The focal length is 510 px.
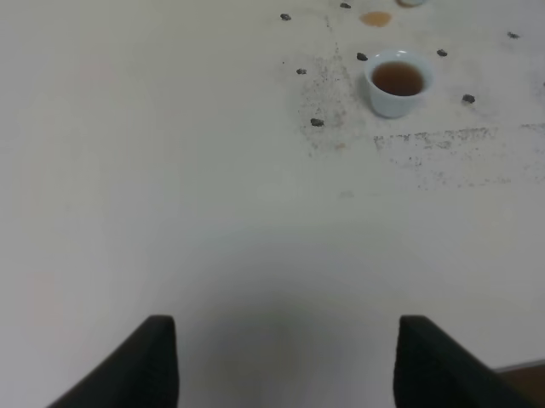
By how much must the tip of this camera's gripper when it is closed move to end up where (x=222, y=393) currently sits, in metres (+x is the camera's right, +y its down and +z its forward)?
(-0.037, 0.084, 0.192)

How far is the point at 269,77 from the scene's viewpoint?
0.473 m

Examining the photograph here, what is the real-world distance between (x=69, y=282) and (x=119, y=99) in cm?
17.4

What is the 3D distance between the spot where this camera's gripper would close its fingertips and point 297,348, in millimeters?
218

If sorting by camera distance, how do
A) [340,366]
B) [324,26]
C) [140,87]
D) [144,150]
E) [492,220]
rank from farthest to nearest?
[324,26], [140,87], [144,150], [492,220], [340,366]

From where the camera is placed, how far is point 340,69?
0.482 metres

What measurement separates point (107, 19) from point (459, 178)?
36.2 cm

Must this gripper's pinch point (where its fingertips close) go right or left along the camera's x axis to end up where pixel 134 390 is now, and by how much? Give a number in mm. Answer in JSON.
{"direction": "left", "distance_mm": 28}

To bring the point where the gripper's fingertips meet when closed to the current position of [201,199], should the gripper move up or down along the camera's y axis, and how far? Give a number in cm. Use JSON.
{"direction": "up", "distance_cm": 3.6}

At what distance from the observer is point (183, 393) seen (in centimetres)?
31.5

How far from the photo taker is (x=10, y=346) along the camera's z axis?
1.069 feet

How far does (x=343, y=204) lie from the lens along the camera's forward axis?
0.397 metres

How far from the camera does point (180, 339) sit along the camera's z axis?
0.334m

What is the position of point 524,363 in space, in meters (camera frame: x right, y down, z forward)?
(0.159, 0.101, 0.336)

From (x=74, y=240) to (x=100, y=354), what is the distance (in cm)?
8.8

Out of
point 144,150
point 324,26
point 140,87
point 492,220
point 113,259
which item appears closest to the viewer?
point 113,259

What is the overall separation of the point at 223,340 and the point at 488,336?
6.83 inches

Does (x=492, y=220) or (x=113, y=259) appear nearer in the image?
(x=113, y=259)

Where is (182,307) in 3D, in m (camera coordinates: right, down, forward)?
(-0.063, 0.067, 0.346)

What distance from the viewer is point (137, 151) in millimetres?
418

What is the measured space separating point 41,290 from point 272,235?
161mm

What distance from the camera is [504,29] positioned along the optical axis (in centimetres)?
52.2

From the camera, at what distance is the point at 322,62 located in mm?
486

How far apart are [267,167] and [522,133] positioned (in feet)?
0.724

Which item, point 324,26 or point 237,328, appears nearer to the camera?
point 237,328

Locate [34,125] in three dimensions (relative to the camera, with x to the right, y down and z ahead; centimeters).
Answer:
(-20.0, -6.8, 42.9)

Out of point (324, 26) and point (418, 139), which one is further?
point (324, 26)
